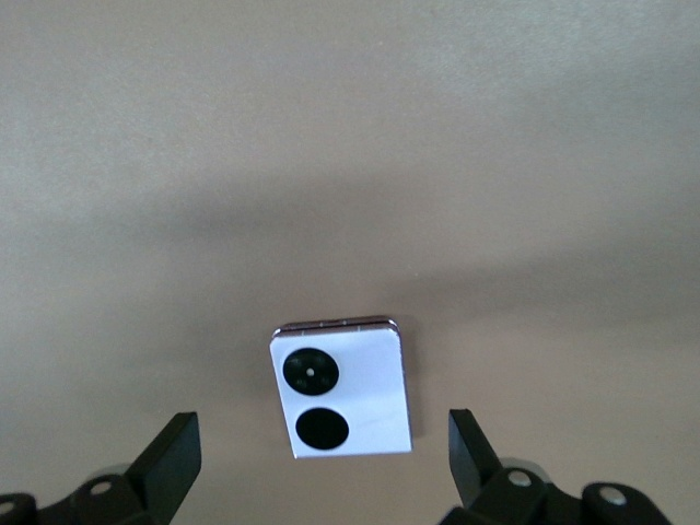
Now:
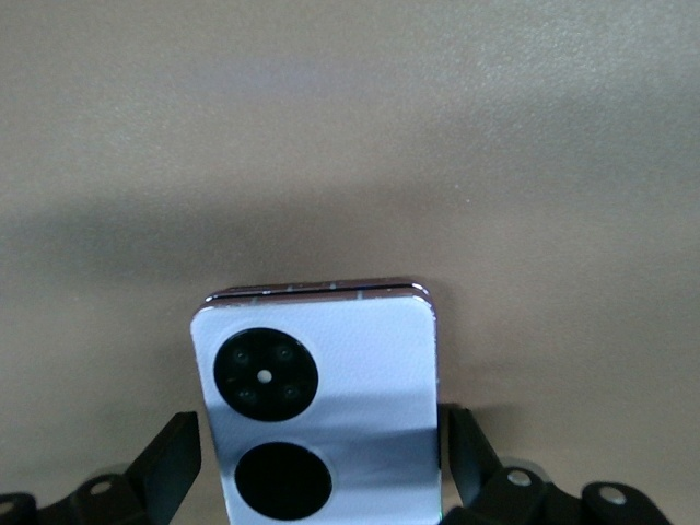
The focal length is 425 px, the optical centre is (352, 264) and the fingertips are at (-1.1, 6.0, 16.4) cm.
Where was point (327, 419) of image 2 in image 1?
[344, 395]
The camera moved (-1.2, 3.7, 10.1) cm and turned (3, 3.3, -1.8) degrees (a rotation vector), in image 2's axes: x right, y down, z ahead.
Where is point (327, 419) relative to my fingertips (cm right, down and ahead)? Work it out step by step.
Match in image 1: (344, 395)
Lens distortion: small, but the parallax is too slight for a reliable depth
Estimated depth ≈ 12.6 cm
Right of the camera = (x - centre x) * depth / focal length = (327 - 352) * 12.6 / 425 = -0.7 cm
Down from the camera = (y - centre y) * depth / focal length = (419 - 264) * 12.6 / 425 = 4.6 cm
Offset = (right, down, depth) - fingertips = (-0.7, 4.6, 12.6) - (-1.1, 6.0, 16.4) = (0.4, -1.4, -3.8) cm
If I closed now, would that point be between the fingertips? maybe
